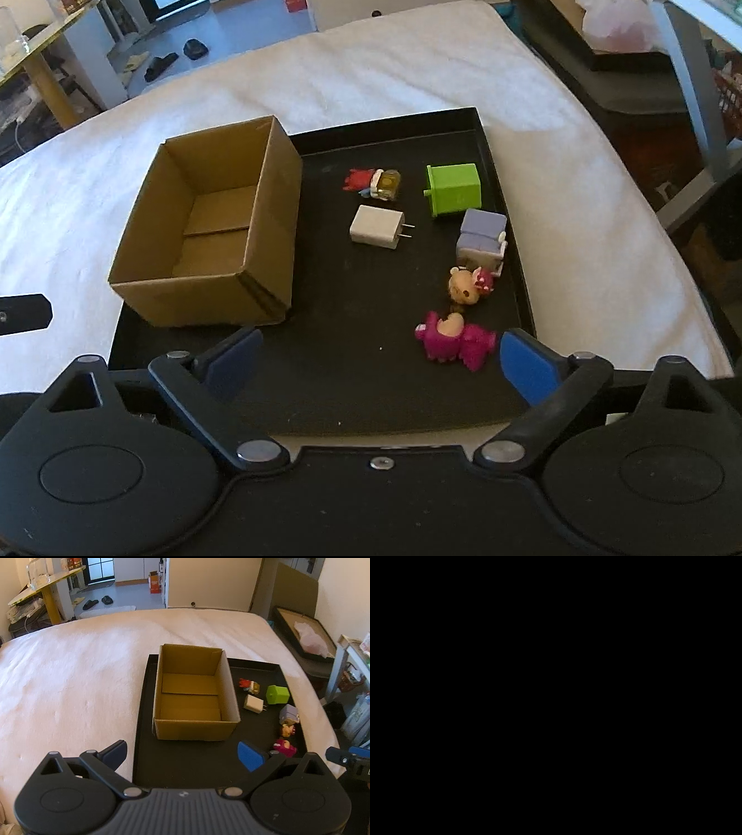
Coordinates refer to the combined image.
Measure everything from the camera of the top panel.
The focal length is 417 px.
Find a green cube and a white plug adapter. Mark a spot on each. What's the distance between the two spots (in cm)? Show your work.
Green cube: pixel (453, 189), depth ~ 36.8 cm
White plug adapter: pixel (377, 225), depth ~ 38.8 cm
Offset in the image plane ~ 7.5 cm
Depth offset = 38.8 - 36.8 = 2.0 cm
Straight-line distance = sqrt(offset in the image plane**2 + depth offset**2) = sqrt(7.5**2 + 2.0**2) = 7.8 cm
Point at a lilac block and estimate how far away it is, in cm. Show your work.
Location: (483, 229)
Edges: (476, 267), (488, 211)
Size in pixels = sqrt((488 - 476)**2 + (267 - 211)**2) = 57 px
True size ~ 4.9 cm
Distance = focal length * true size / size in pixels = 417 * 4.9 / 57 = 35.8 cm
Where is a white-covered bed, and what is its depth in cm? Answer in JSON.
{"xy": [382, 53], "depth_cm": 63.3}
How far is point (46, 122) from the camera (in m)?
1.15
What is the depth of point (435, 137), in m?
0.47
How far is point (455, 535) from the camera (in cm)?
4.0
